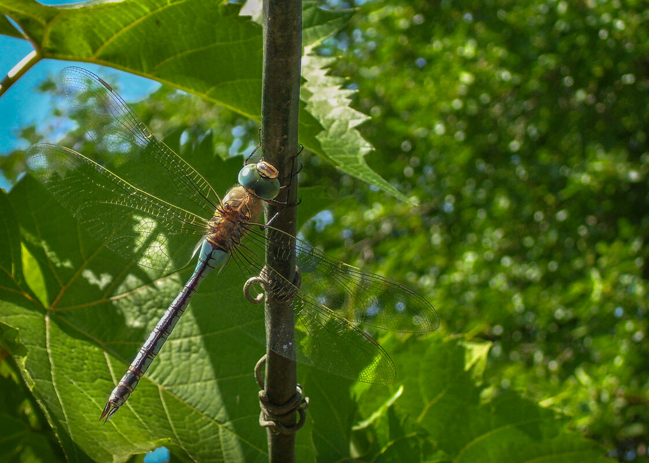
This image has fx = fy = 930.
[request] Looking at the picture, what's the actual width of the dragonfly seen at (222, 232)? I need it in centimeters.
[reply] Probably around 9.3 cm.
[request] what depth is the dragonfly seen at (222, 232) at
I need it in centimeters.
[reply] Its depth is about 20.0 cm.
